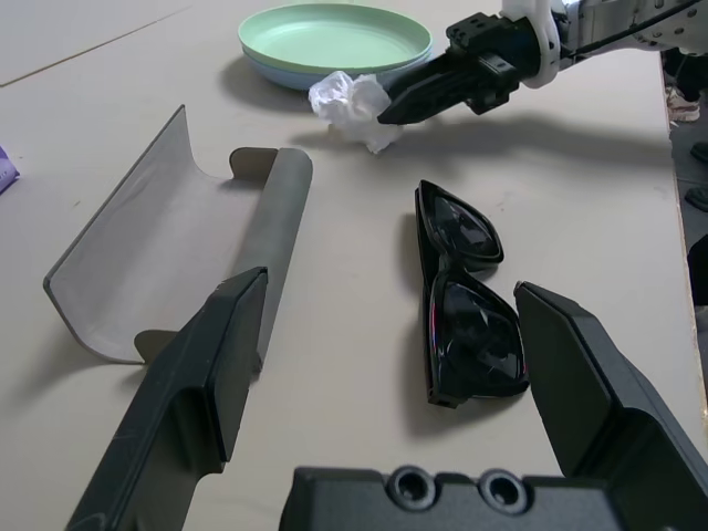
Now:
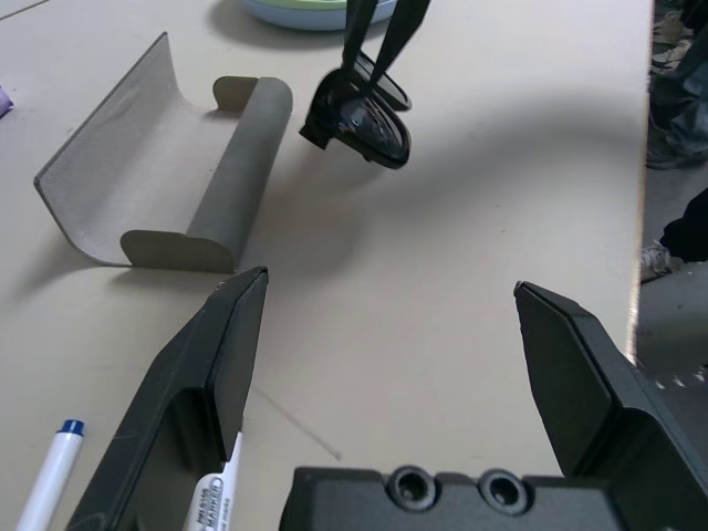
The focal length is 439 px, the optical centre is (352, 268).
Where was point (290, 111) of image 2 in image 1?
[310, 182]
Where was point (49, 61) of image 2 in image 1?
[58, 127]
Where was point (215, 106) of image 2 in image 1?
[231, 177]
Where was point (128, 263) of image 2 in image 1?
[141, 361]
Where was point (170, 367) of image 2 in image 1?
on the gripper
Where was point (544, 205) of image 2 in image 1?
[586, 286]
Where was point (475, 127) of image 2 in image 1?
[502, 198]
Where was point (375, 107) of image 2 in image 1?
moved
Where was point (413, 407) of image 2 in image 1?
out of view
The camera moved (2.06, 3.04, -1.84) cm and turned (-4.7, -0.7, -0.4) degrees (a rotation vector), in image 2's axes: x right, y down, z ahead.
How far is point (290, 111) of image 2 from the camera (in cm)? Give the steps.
Match in image 1: (310, 182)
Lens distortion: small
Without the rotation = (310, 182) rotated by (4.7, 0.7, 0.4) degrees = (315, 144)
Disparity in y = 144 - 111 = 33 px
Pixels from centre = 144 - 268 = -124 px
Depth = (focal length × move down - pixels from centre × move ahead) / disparity = (439 × 3.04 - (-124) × (-1.84)) / 33 = (1334.56 - 228.16) / 33 = 1106.4 / 33 = 33.5 cm
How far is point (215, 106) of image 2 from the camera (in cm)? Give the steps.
Match in image 1: (231, 177)
Lens distortion: small
Without the rotation = (231, 177) rotated by (4.7, 0.7, 0.4) degrees = (235, 138)
Disparity in y = 138 - 106 = 32 px
Pixels from centre = 138 - 268 = -130 px
Depth = (focal length × move down - pixels from centre × move ahead) / disparity = (439 × 3.04 - (-130) × (-1.84)) / 32 = (1334.56 - 239.2) / 32 = 1095.36 / 32 = 34.2 cm
